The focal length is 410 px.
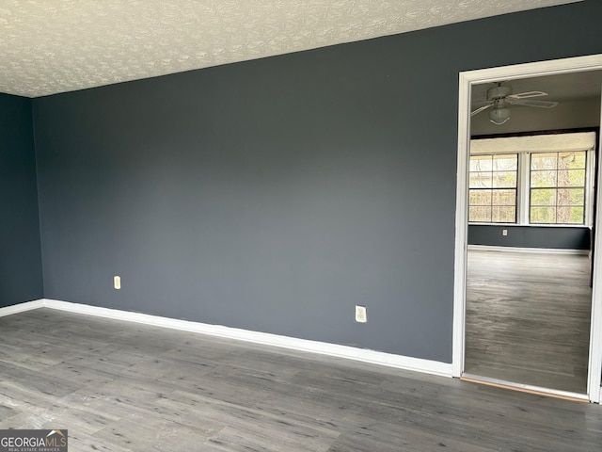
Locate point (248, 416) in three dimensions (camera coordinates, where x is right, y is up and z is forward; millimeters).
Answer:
(-307, -1121, 2432)

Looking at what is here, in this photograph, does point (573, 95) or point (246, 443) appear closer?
point (246, 443)

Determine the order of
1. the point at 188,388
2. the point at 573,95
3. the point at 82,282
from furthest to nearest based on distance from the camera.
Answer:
the point at 573,95 → the point at 82,282 → the point at 188,388

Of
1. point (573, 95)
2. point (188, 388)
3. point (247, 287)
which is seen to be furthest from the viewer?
point (573, 95)

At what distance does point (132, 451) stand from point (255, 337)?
164 centimetres

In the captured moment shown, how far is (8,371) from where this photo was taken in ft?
10.2

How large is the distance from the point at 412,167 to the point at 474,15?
1028mm

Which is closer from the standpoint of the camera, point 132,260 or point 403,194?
point 403,194

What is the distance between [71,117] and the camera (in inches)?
181

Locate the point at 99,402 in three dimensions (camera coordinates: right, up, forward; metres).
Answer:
(-1.28, -1.12, 2.62)

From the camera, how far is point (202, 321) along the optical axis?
12.9 ft

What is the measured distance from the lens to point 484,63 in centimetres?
272

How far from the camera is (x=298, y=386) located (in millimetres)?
2807

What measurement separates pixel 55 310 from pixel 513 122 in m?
8.26

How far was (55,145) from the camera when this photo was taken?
15.6 feet

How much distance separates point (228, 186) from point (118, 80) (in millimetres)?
1670

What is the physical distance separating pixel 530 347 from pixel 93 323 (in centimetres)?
416

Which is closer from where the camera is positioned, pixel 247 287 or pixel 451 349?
pixel 451 349

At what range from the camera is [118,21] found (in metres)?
2.68

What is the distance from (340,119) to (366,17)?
75 centimetres

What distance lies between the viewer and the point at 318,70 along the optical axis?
10.7 feet

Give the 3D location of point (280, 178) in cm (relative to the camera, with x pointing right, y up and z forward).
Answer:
(-17, 40, 348)

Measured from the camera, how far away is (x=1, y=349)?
356 centimetres
